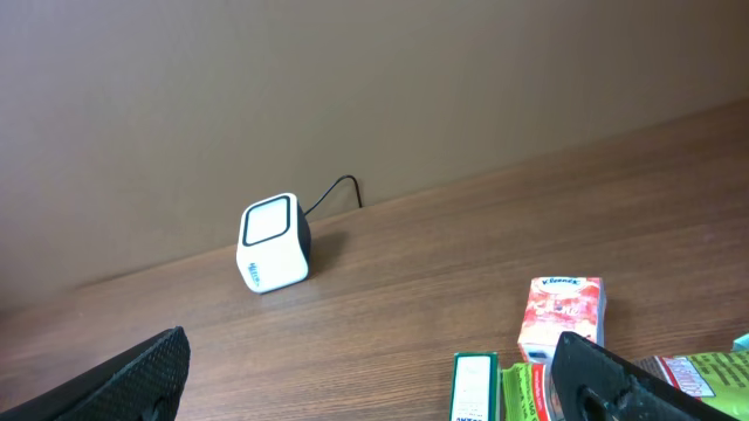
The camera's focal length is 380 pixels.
Q: How far should I advance the hand so its fingertips are level with the packet located at (708, 374)? Reply in plain English.
A: Still 74 mm.
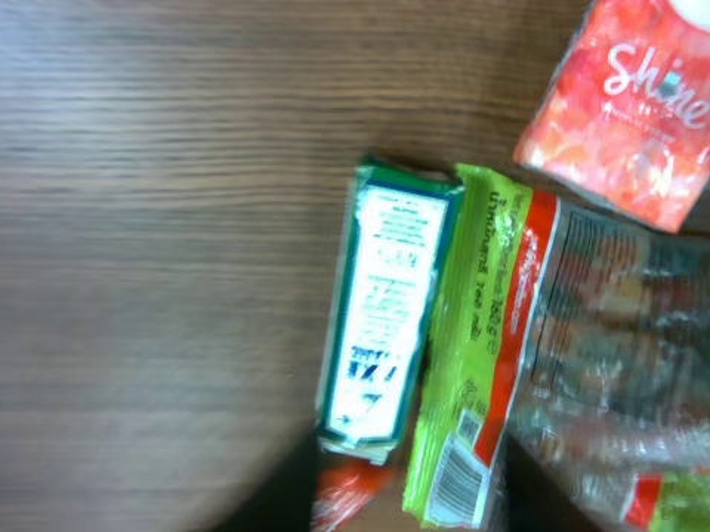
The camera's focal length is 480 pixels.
Q: How far should I advance the hand so its fingertips are level with the packet located at (673, 61)? Reply in plain English.
A: Still 64 mm.
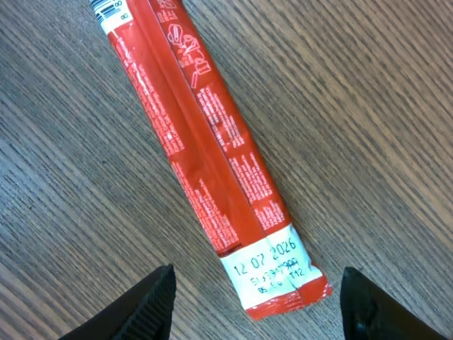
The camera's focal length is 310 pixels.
Q: How far should I advance the hand so its fingertips are level with the red packet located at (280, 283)? Reply in plain English.
A: Still 13 mm.
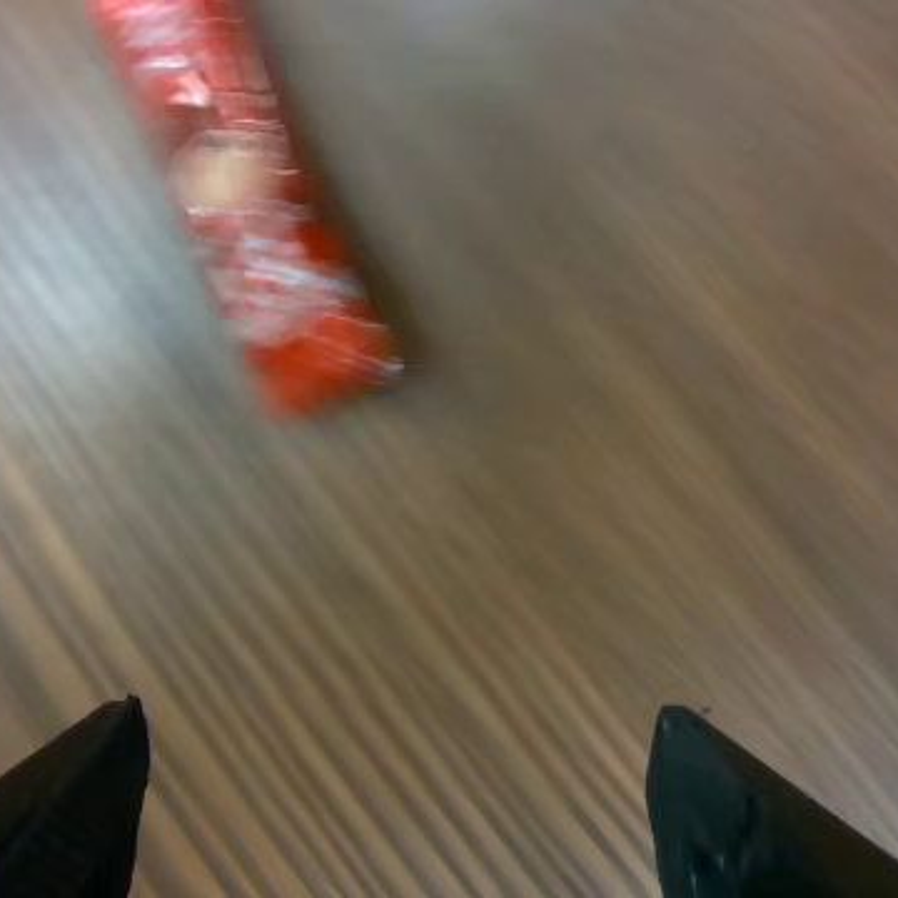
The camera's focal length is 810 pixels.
Q: How far should I advance the hand so its fingertips are level with the red packet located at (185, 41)? Reply in plain English.
A: Still 122 mm.
